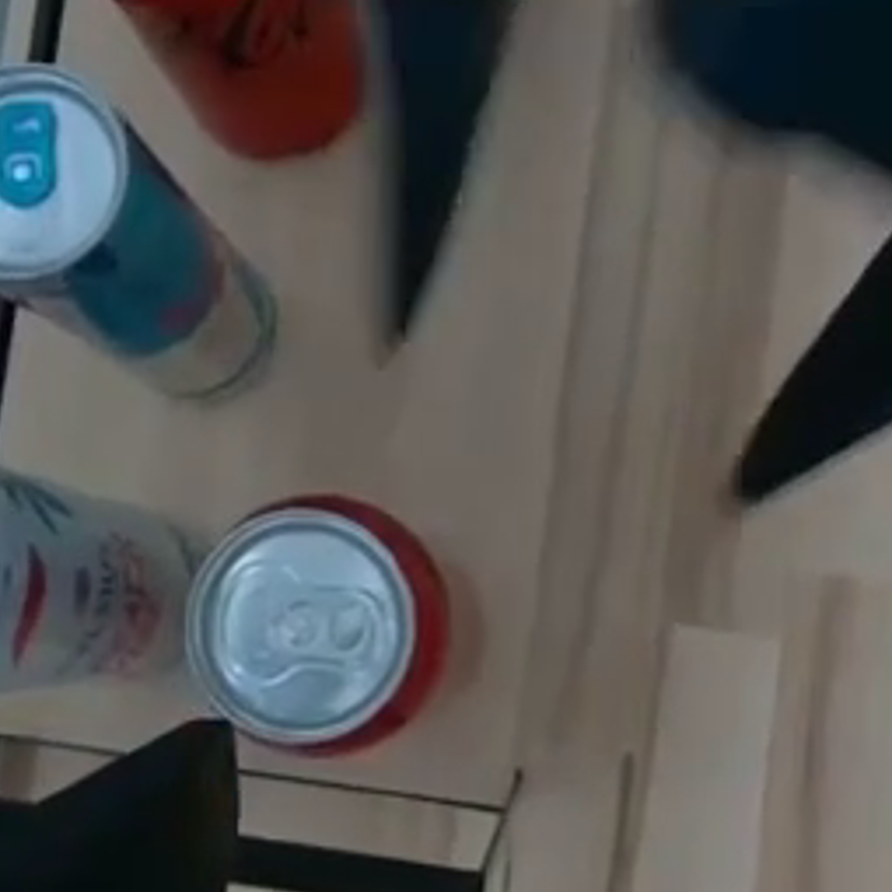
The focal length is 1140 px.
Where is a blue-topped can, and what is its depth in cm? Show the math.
Pixel: (64, 218)
Opposite edges: (28, 306), (162, 173)
Apparent size = sqrt((162 - 28)^2 + (306 - 173)^2) = 189 px
Real size: about 4.6 cm
Depth = focal length * real size / apparent size = 1140 * 4.6 / 189 = 27.7 cm
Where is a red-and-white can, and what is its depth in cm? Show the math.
Pixel: (320, 596)
Opposite edges: (229, 536), (412, 719)
Apparent size = sqrt((412 - 229)^2 + (719 - 536)^2) = 259 px
Real size: about 6.1 cm
Depth = focal length * real size / apparent size = 1140 * 6.1 / 259 = 26.8 cm
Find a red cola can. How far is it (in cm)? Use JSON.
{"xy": [250, 22], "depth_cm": 31.0}
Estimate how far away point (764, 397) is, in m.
0.430
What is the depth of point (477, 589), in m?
0.387
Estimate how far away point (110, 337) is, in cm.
30.9
